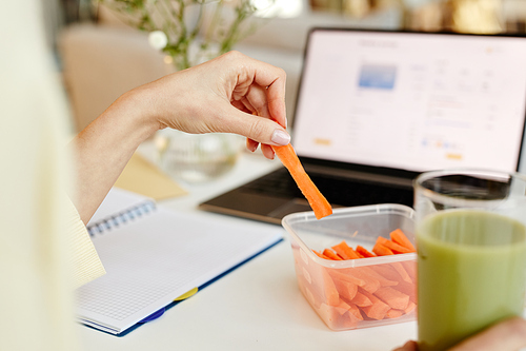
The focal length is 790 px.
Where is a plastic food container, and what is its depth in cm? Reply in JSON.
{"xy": [359, 275], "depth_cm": 56.2}
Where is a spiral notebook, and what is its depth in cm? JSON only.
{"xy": [159, 257], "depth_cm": 66.9}
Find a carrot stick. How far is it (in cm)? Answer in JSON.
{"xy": [303, 180], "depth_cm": 61.4}
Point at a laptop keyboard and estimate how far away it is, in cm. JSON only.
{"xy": [332, 190], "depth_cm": 81.6}
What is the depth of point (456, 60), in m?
0.833
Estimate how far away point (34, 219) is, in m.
0.400
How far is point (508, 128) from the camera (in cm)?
79.4
